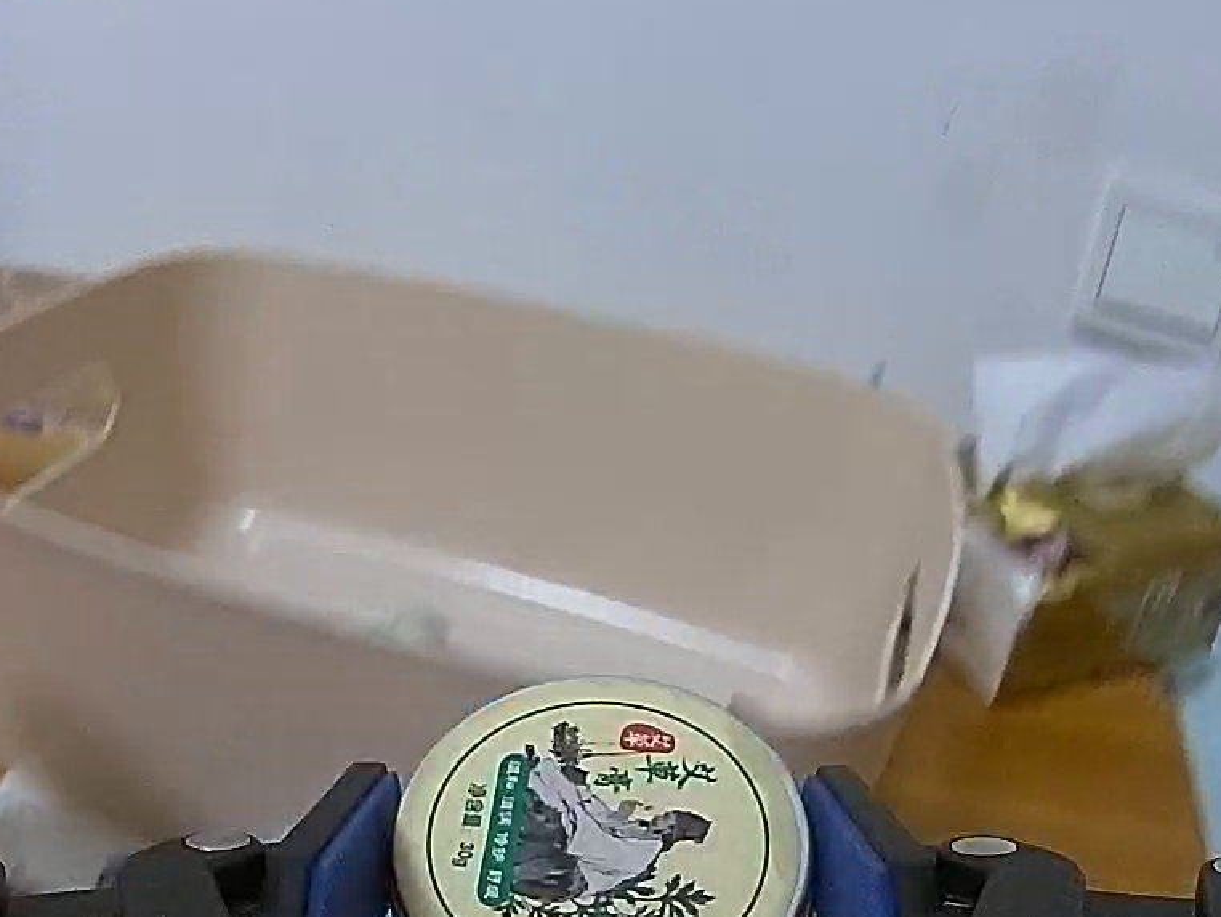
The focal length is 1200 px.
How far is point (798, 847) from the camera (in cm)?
12.7
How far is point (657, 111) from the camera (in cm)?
60.1
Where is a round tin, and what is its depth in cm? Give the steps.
Pixel: (601, 855)
Endpoints: (394, 875), (808, 875)
Size in pixels = 808 - 394 = 414 px
Actual size ≈ 4.5 cm
Depth = focal length · actual size / size in pixels = 1200 · 4.5 / 414 = 13.0 cm
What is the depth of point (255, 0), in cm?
62.0
